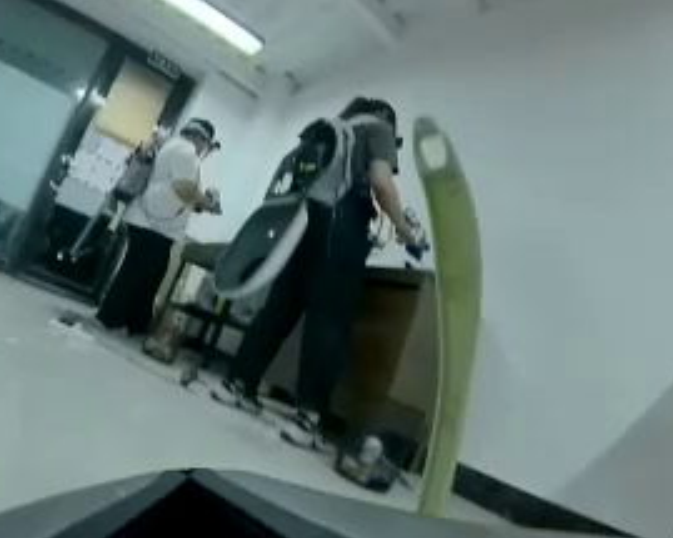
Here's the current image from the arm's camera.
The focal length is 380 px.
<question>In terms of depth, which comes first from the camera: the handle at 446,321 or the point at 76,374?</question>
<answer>The handle at 446,321.</answer>
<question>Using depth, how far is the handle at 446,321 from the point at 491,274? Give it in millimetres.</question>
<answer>1739 millimetres.</answer>
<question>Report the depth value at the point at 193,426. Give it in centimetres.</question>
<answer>89.3 centimetres.</answer>
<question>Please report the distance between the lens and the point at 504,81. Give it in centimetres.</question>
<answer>214.6 centimetres.</answer>
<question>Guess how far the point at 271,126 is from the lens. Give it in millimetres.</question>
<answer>3660 millimetres.</answer>
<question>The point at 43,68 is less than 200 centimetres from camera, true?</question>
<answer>No.</answer>
